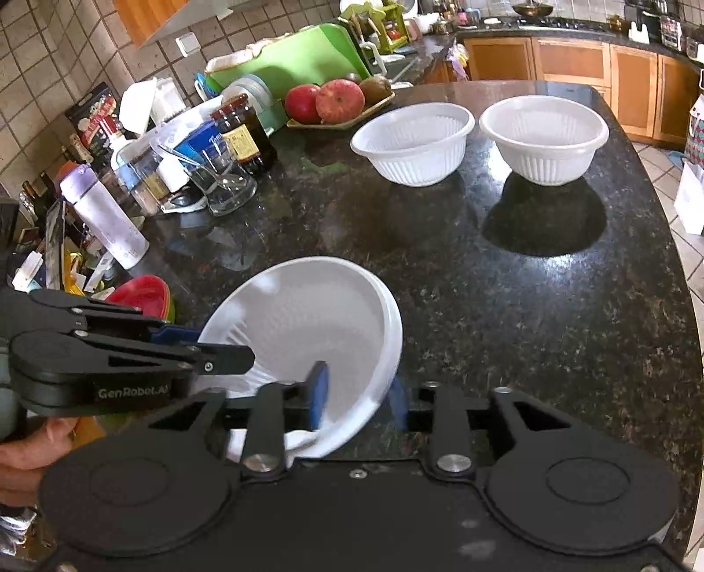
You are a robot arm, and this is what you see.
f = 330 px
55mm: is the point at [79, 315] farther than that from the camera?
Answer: Yes
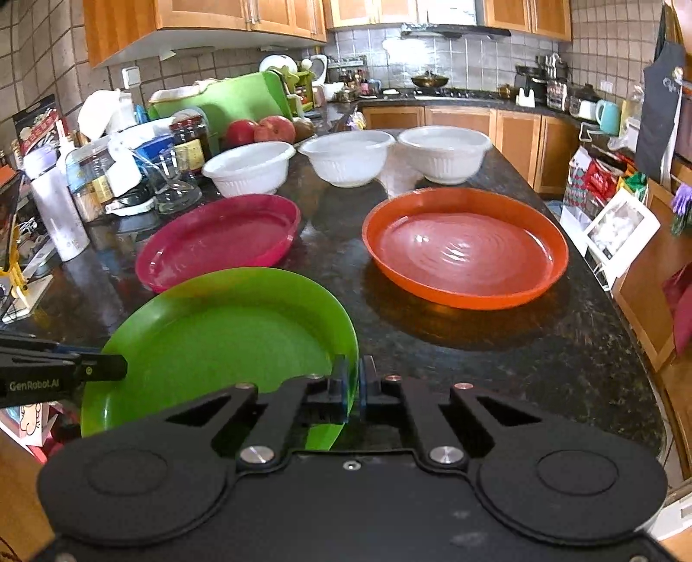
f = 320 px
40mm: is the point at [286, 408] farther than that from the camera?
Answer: Yes
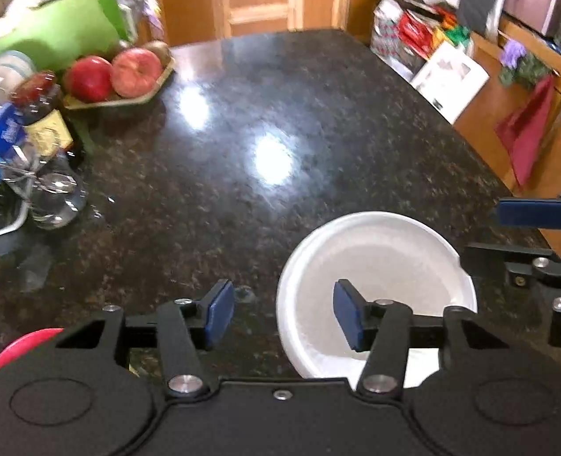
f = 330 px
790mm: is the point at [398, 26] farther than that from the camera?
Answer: Yes
